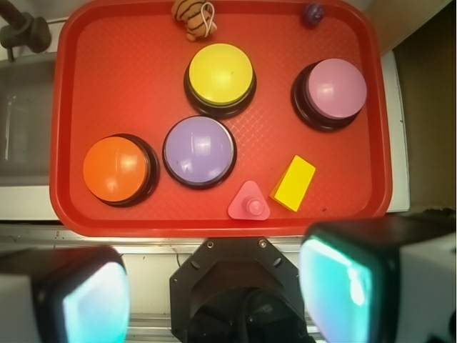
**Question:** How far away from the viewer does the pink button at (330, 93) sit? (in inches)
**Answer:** approx. 10.0in

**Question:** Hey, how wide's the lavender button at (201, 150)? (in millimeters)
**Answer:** approx. 75mm

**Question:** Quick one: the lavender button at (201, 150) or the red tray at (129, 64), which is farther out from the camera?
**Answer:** the red tray

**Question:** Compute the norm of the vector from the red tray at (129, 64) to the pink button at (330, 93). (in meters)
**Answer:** approx. 0.241m

